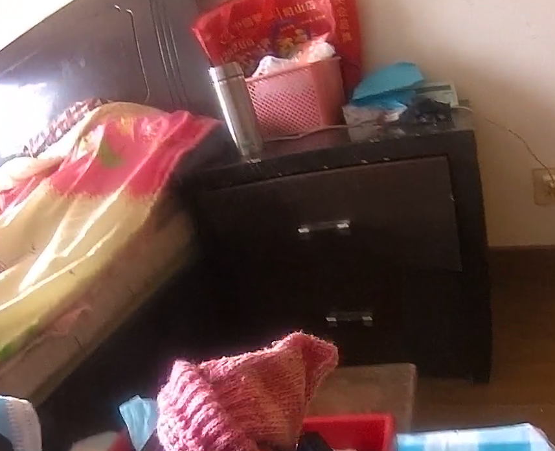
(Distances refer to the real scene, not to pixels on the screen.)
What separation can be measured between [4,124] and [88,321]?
1075mm

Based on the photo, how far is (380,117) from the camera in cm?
90.2

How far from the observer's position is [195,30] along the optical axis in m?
1.013

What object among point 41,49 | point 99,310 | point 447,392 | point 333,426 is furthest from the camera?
point 41,49

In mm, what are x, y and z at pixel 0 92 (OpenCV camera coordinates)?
(-892, -490, 1383)

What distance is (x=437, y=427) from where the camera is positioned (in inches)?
29.94

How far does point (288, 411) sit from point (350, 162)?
0.685m

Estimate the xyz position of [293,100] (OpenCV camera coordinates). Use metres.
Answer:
(0.034, -0.252, 0.948)

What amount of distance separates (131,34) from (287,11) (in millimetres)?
396

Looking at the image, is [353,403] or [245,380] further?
[353,403]

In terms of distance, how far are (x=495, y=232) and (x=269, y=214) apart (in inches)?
23.44

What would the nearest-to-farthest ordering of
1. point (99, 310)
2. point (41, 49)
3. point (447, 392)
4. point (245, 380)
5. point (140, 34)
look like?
point (245, 380) → point (99, 310) → point (447, 392) → point (140, 34) → point (41, 49)

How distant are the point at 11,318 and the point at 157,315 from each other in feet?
0.961

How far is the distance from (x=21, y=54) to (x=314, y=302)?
119.4cm

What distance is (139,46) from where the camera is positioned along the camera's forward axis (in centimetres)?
112.7

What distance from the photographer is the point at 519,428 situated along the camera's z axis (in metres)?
0.402

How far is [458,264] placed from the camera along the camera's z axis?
2.485ft

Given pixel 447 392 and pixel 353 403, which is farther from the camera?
pixel 447 392

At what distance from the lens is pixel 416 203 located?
29.45 inches

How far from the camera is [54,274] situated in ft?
2.172

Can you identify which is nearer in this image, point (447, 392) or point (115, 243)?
point (115, 243)

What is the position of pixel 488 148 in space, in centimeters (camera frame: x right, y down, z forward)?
(48.6, -19.6, 104.1)

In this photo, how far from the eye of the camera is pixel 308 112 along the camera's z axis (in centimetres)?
95.0
